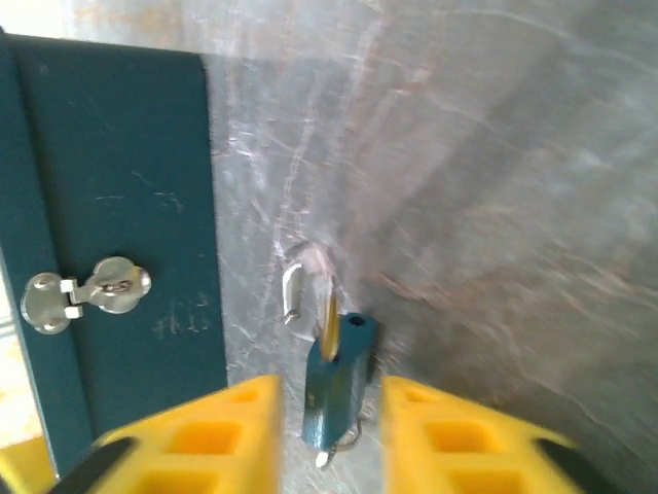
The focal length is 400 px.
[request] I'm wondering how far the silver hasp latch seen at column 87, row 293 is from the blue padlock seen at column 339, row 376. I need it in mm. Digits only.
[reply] 104
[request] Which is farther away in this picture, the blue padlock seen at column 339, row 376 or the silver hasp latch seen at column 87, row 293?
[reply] silver hasp latch
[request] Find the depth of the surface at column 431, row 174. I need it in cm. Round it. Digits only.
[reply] 8
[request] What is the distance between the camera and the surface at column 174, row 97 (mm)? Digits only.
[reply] 150
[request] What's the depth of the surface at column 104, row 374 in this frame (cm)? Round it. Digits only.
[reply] 16
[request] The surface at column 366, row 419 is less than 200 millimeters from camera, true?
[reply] Yes
